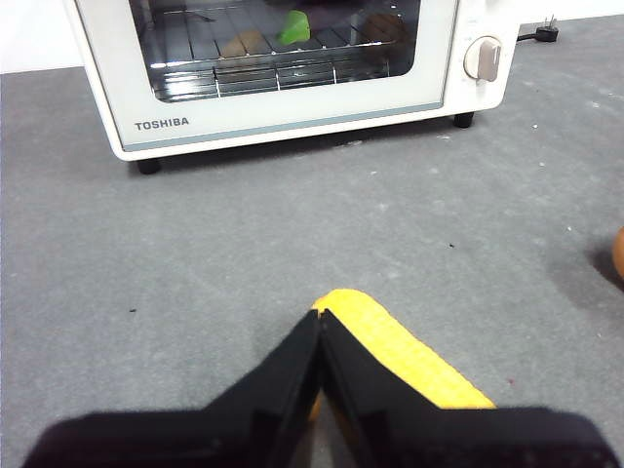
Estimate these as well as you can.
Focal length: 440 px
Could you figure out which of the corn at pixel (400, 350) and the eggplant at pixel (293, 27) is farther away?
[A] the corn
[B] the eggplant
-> [B]
